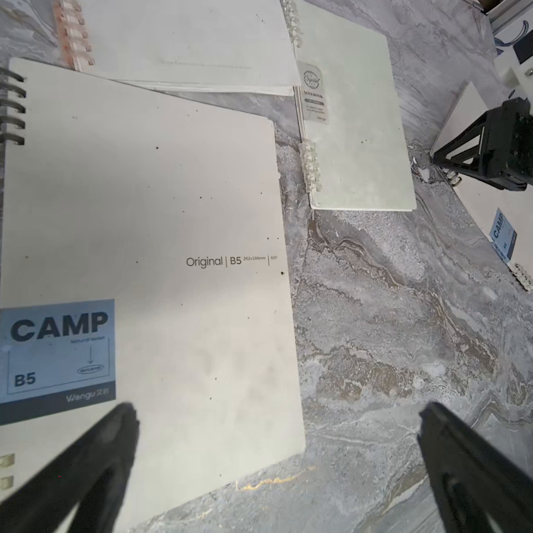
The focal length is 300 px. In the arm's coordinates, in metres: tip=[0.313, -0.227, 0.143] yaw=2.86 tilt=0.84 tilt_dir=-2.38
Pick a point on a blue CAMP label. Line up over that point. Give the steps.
Blue CAMP label: pixel (58, 359)
Going straight down, the gripper lands at: (189, 371)
Gap right in the image ~ -0.075 m
Gap up in the image ~ 0.011 m
Image right, in the arm's axes = (cos(yaw), sin(yaw)) = (cos(2.86), sin(2.86)) = (-0.961, 0.278)
Image up, in the arm's axes = (-sin(yaw), cos(yaw)) = (-0.278, -0.961)
Move = gap right * image right + gap up * image up = -0.075 * (-0.961, 0.278) + 0.011 * (-0.278, -0.961) = (0.069, -0.031) m
New position = tip + move = (0.313, -0.227) + (0.069, -0.031) = (0.382, -0.258) m
Length of the move = sqrt(0.069**2 + (-0.031)**2) = 0.076 m
Lined up before the move (within 0.02 m)? 0.076 >= 0.02, so no
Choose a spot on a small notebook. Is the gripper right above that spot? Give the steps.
Small notebook: pixel (360, 137)
Going straight down, the gripper lands at: (189, 371)
Gap right in the image ~ 0.170 m
Gap up in the image ~ 0.220 m
Image right, in the arm's axes = (cos(yaw), sin(yaw)) = (cos(2.86), sin(2.86)) = (-0.961, 0.278)
Image up, in the arm's axes = (-sin(yaw), cos(yaw)) = (-0.278, -0.961)
Move = gap right * image right + gap up * image up = 0.170 * (-0.961, 0.278) + 0.220 * (-0.278, -0.961) = (-0.225, -0.164) m
New position = tip + move = (0.313, -0.227) + (-0.225, -0.164) = (0.088, -0.391) m
Length of the move = sqrt((-0.225)**2 + (-0.164)**2) = 0.278 m
Lined up (within 0.02 m)? 0.278 >= 0.02, so no
